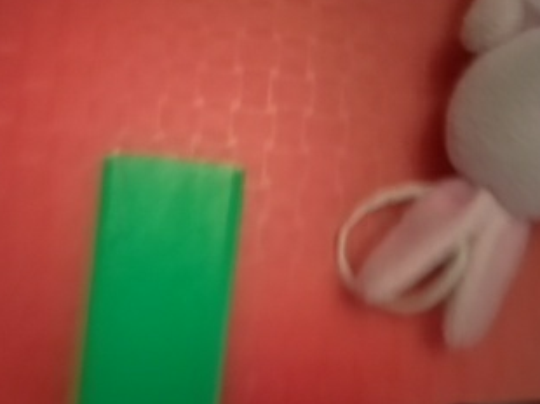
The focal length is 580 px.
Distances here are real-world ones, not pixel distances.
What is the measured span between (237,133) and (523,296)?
75 millimetres

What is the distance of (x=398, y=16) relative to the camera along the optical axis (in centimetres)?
13.6

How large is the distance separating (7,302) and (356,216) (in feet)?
0.250

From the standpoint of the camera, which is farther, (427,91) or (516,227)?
(427,91)

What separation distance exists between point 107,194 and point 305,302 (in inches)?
1.90

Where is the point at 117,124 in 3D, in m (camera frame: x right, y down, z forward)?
(-0.032, -0.017, 0.123)

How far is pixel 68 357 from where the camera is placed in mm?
115

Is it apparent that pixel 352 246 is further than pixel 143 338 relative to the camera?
Yes

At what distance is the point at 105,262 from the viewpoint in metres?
0.104

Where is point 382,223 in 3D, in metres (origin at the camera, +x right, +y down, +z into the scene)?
(0.024, 0.005, 0.128)

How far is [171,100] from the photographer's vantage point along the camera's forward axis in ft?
0.412

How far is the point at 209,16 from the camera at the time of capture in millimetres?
129

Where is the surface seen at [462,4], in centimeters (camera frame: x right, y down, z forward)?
(4.3, -4.5, 13.9)

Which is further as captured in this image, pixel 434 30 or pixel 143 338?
pixel 434 30

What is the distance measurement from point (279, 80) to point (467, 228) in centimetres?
5.0

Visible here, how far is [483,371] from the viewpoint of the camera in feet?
0.424

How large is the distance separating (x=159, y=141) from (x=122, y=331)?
4.2cm

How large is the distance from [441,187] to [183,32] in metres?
0.063

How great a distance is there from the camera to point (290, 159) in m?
0.128

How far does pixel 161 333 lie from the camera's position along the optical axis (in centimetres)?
10.4

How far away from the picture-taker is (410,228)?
114 millimetres
